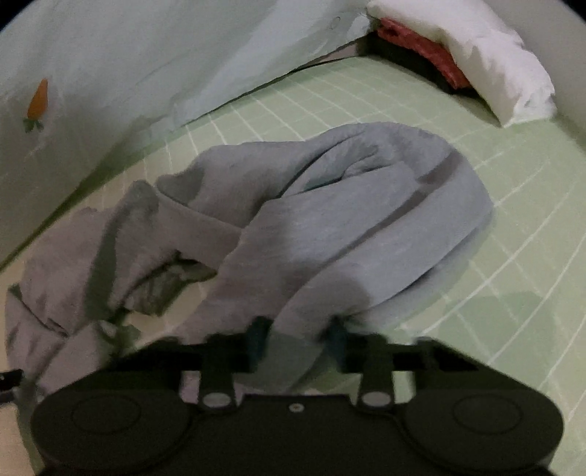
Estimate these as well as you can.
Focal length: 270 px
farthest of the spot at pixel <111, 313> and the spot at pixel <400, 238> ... spot at pixel <111, 313>
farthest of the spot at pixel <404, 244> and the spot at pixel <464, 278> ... spot at pixel <464, 278>
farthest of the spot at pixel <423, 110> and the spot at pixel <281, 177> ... spot at pixel <423, 110>
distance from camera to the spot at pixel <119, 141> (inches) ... 11.9
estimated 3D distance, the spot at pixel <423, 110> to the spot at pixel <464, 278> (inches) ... 9.6
